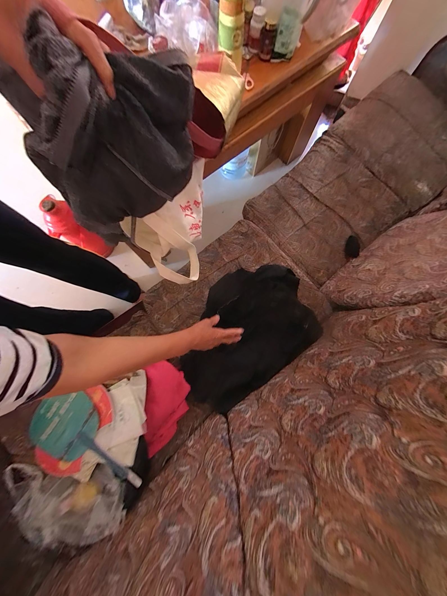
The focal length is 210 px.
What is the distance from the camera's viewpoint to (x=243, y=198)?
119.5 cm

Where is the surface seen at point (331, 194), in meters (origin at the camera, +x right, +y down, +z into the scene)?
(0.420, -0.402, 0.800)

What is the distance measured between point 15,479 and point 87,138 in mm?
758

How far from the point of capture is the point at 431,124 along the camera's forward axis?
0.804 metres

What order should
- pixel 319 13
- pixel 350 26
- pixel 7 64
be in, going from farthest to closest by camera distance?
pixel 350 26 > pixel 319 13 > pixel 7 64

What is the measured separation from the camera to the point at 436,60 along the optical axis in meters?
0.784

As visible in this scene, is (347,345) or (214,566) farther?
(347,345)

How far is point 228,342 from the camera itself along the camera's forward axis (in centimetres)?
55.1

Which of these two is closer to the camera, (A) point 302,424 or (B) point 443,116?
(A) point 302,424

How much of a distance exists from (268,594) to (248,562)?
0.041m

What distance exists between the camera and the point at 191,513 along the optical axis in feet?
1.165

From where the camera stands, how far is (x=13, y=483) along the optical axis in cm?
49.0

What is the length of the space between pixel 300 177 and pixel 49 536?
1276 millimetres

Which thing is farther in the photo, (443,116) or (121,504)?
(443,116)

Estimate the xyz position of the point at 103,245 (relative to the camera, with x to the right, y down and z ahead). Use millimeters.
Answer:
(-568, -249, 971)

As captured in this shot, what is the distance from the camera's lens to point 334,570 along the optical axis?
0.193 metres

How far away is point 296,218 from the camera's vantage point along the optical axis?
771 millimetres

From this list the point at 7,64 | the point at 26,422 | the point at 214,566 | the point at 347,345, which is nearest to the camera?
the point at 7,64

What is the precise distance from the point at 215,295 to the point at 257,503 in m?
0.512

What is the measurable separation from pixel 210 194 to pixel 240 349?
0.926 meters

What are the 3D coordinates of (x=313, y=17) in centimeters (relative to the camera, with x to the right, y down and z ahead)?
(30.0, -93.8, 68.6)

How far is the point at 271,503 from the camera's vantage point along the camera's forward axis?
27.5 cm

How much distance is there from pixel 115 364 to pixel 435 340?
487mm
